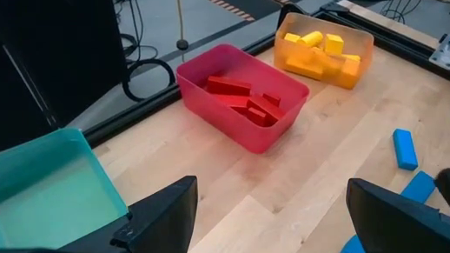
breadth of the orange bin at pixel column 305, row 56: 19 centimeters
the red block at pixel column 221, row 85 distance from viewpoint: 49 centimeters
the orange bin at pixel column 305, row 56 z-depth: 54 centimeters
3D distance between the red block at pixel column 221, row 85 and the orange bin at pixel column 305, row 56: 18 centimeters
